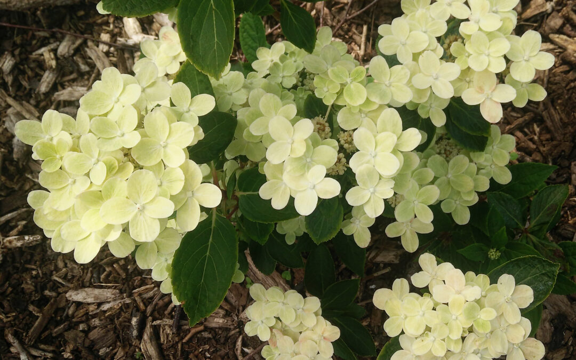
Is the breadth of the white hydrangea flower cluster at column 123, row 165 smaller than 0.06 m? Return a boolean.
False
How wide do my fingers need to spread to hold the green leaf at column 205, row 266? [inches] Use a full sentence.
A grasp on the green leaf at column 205, row 266 requires a jaw opening of about 1.6 in.
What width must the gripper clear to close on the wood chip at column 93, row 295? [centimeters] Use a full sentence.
A gripper closing on the wood chip at column 93, row 295 needs an opening of about 1.4 cm.
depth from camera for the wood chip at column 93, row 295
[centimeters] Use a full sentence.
The wood chip at column 93, row 295 sits 60.5 cm from the camera.
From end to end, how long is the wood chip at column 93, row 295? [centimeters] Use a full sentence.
The longest side of the wood chip at column 93, row 295 is approximately 5.3 cm.
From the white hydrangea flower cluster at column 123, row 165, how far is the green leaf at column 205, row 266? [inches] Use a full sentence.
From the white hydrangea flower cluster at column 123, row 165 to the green leaf at column 205, row 266 it is 3.5 in.
